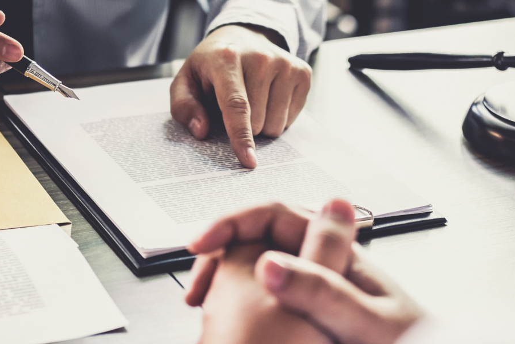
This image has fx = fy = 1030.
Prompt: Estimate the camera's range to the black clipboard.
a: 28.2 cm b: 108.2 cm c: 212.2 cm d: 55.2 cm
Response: d: 55.2 cm

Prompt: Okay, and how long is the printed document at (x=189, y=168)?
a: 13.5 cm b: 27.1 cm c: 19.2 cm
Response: b: 27.1 cm

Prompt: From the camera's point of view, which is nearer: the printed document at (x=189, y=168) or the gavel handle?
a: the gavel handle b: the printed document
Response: b: the printed document

